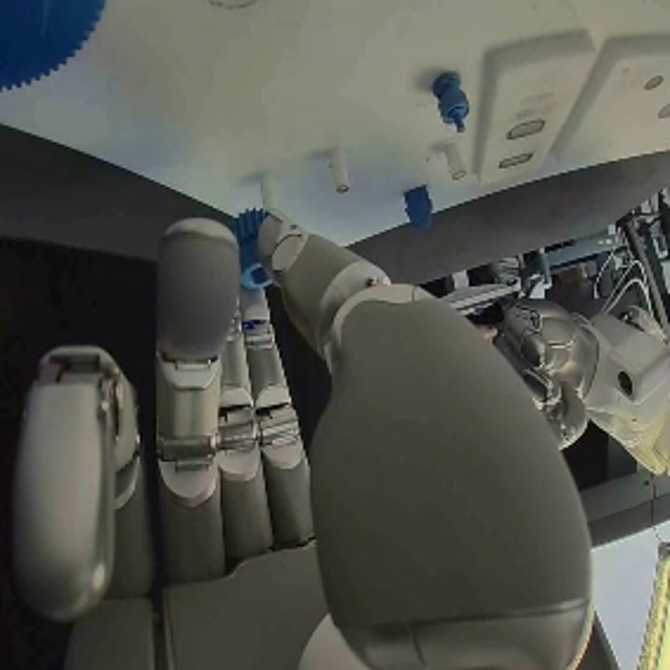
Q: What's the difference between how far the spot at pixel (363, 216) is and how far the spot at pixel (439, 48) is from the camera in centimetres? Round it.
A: Estimated 15 cm.
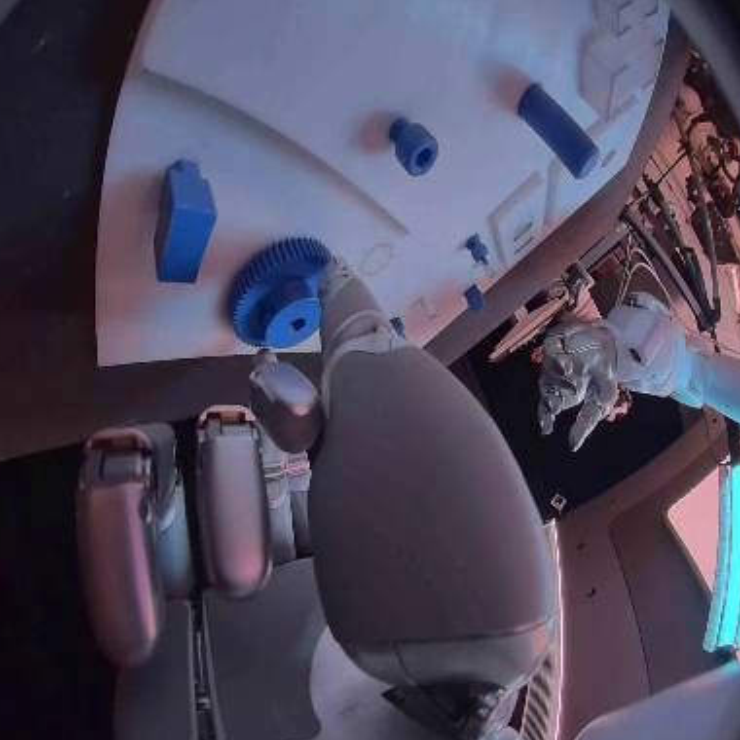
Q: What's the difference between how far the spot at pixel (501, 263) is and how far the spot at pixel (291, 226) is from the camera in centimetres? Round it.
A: Estimated 18 cm.
